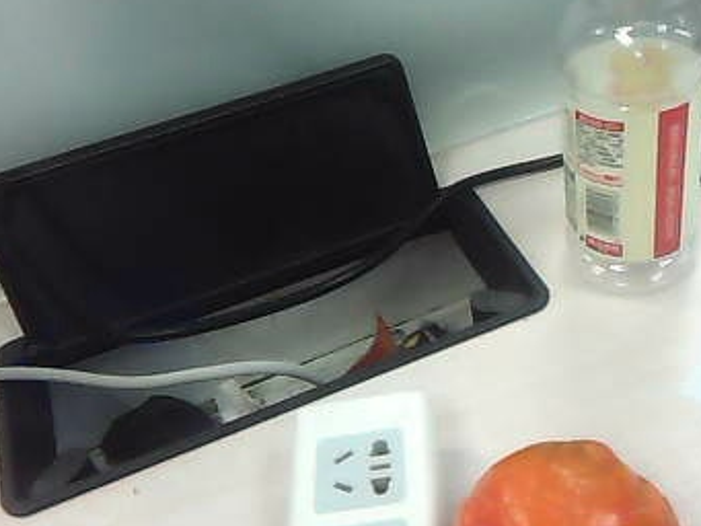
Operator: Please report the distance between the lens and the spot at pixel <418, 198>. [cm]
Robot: 52.0 centimetres.
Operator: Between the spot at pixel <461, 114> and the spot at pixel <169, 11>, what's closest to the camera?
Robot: The spot at pixel <169, 11>.
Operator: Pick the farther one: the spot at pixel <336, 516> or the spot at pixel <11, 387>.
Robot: The spot at pixel <11, 387>.
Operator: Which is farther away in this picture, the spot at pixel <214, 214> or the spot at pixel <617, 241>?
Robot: The spot at pixel <214, 214>.
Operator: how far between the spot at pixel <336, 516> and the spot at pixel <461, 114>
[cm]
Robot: 28.3 centimetres.
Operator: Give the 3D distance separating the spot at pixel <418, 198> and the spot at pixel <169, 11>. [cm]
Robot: 16.0 centimetres.
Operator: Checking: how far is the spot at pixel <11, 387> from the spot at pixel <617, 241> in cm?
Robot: 30.0 centimetres.
